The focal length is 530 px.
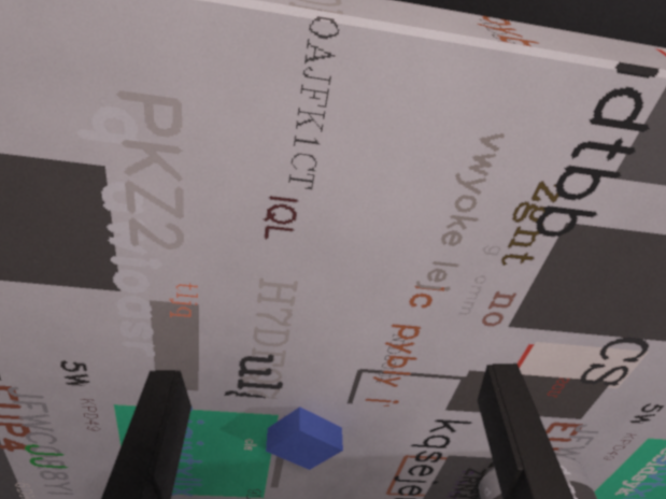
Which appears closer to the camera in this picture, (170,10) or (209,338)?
(170,10)

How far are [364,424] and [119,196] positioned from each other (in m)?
0.18

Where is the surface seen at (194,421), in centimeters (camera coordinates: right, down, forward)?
(-7.4, 9.2, 28.3)

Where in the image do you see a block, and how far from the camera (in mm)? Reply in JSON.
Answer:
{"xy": [305, 439], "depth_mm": 273}

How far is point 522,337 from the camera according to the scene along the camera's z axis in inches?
9.74

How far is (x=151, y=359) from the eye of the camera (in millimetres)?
249

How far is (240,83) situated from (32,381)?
0.617 ft

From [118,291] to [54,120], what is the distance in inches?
3.04

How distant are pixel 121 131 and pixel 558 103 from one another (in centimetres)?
14.4

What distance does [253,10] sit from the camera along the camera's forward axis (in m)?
0.15

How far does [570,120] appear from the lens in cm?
17.6

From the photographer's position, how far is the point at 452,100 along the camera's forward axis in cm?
17.0

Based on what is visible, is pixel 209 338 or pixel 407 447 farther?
pixel 407 447

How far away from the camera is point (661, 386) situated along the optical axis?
0.909 ft

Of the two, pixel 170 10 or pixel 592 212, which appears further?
pixel 592 212

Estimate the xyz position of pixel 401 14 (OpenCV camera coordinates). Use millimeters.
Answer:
(22, -74, 165)

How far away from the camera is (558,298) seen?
23.1cm

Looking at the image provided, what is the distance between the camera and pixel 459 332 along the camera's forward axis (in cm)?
24.4
